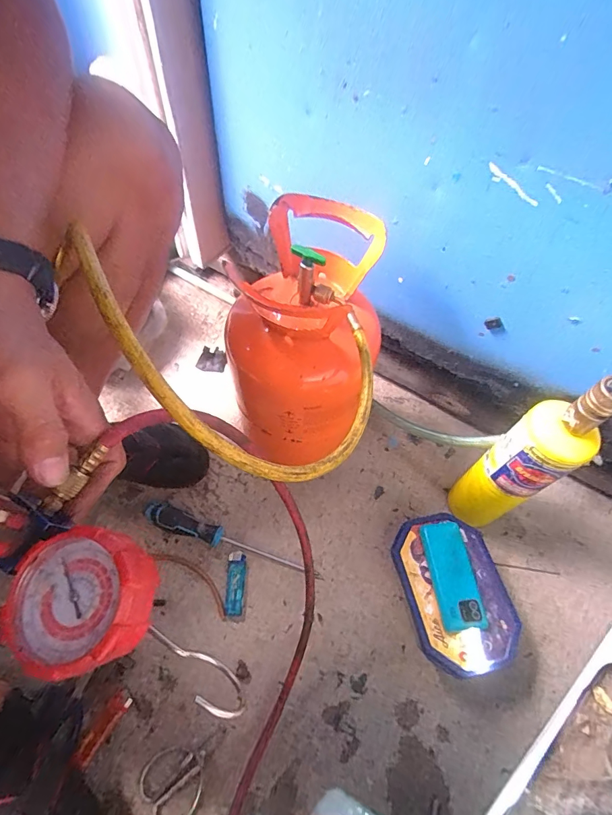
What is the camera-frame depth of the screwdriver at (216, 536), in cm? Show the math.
Opposite edges: (148, 504), (298, 571)
Real span across the view: about 23.5 cm
Span in pixels = sqrt((298 - 148)^2 + (571 - 504)^2) = 164 px
Focal length: about 410 px
Distance = focal length * real span / span in pixels = 410 * 23.5 / 164 = 58.8 cm
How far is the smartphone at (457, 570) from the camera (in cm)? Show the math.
Opposite edges: (438, 521), (466, 629)
Real span across the view: about 14.0 cm
Span in pixels = sqrt((466 - 438)^2 + (629 - 521)^2) = 112 px
Distance = focal length * real span / span in pixels = 410 * 14.0 / 112 = 51.2 cm
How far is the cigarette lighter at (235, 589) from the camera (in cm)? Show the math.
Opposite edges: (238, 551), (233, 620)
Real span across the view: about 9.5 cm
Span in pixels = sqrt((238 - 233)^2 + (620 - 551)^2) = 69 px
Distance = focal length * real span / span in pixels = 410 * 9.5 / 69 = 56.4 cm
